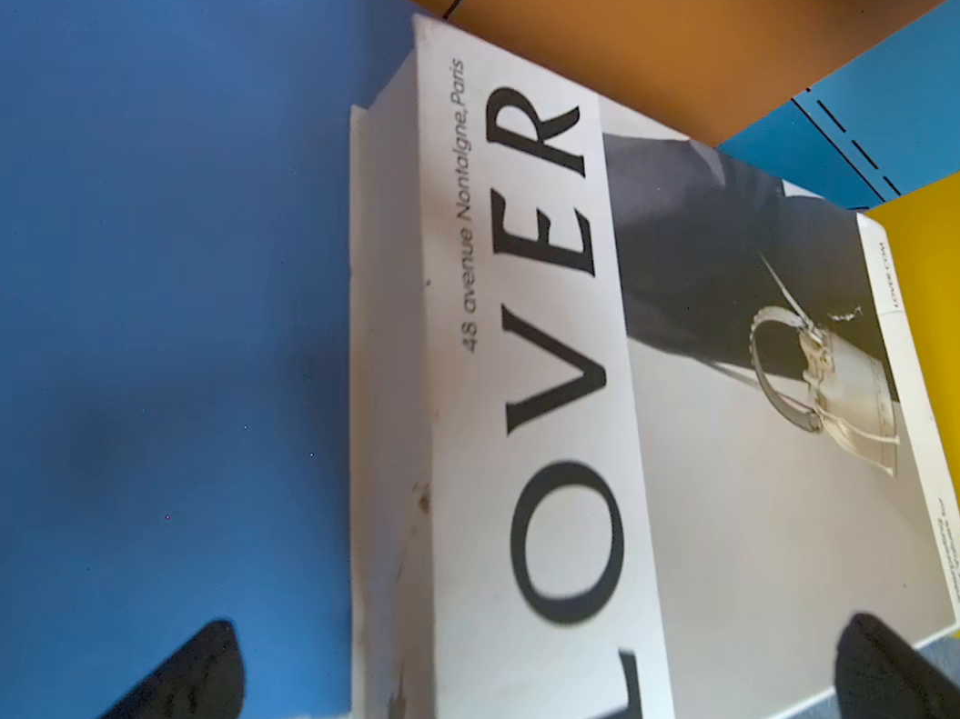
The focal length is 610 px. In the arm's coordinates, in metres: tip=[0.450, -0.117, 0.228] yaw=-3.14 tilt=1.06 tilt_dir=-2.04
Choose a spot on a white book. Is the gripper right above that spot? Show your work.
White book: pixel (652, 479)
Spot straight below the gripper: (420, 646)
Error right in the picture ≈ 0.064 m
Error up in the picture ≈ 0.036 m
Picture right, in the arm's axes = (cos(yaw), sin(yaw)) = (cos(-3.14), sin(-3.14)) = (-1.000, -0.002)
Picture up, in the arm's axes = (-sin(yaw), cos(yaw)) = (0.002, -1.000)
Move = error right × picture right + error up × picture up = 0.064 × (-1.000, -0.002) + 0.036 × (0.002, -1.000) = (-0.064, -0.036) m
Target = tip + move = (0.450, -0.117) + (-0.064, -0.036) = (0.386, -0.153) m
Length of the move = √((-0.064)² + (-0.036)²) = 0.073 m
Lined up (within 0.02 m)? 0.073 ≥ 0.02, so no
